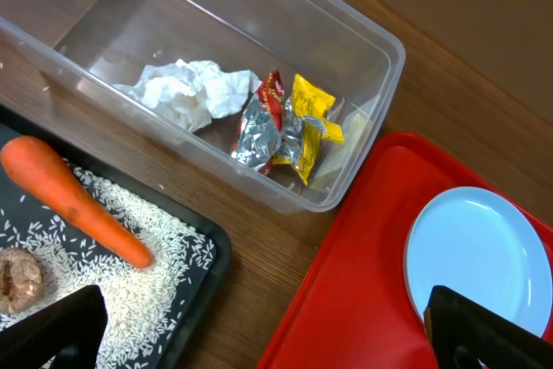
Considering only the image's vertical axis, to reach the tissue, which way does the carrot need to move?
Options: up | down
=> up
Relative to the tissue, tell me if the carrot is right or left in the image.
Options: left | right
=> left
